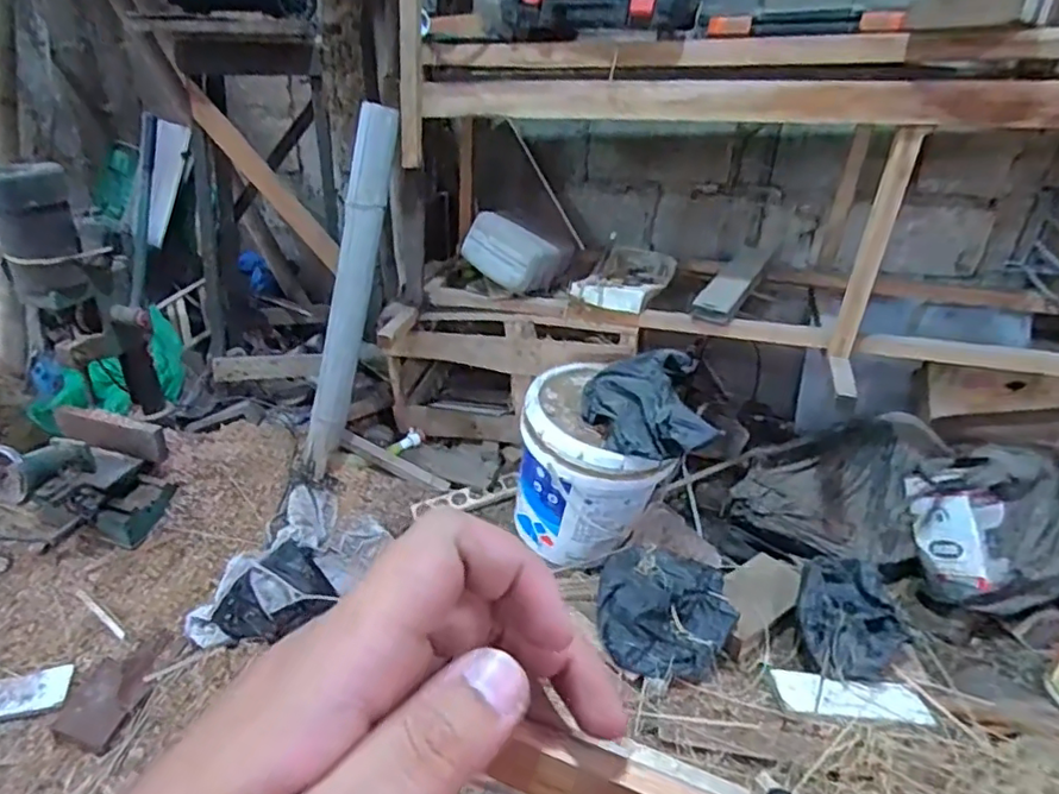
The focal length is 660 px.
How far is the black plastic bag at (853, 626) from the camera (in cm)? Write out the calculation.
Edges: (853, 559), (853, 681)
Real size ≈ 21.5 cm
Apparent size = 681 - 559 = 122 px
Distance from the camera = focal length · real size / apparent size = 660 · 21.5 / 122 = 116.3 cm
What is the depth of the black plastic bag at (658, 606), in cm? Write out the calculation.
Edges: (595, 615), (738, 615)
Real size ≈ 26.0 cm
Apparent size = 738 - 595 = 143 px
Distance from the camera = focal length · real size / apparent size = 660 · 26.0 / 143 = 120.0 cm
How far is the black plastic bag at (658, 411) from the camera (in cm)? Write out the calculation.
Edges: (583, 420), (707, 421)
Real size ≈ 22.2 cm
Apparent size = √((707 - 583)² + (421 - 420)²) = 124 px
Distance from the camera = focal length · real size / apparent size = 660 · 22.2 / 124 = 118.2 cm
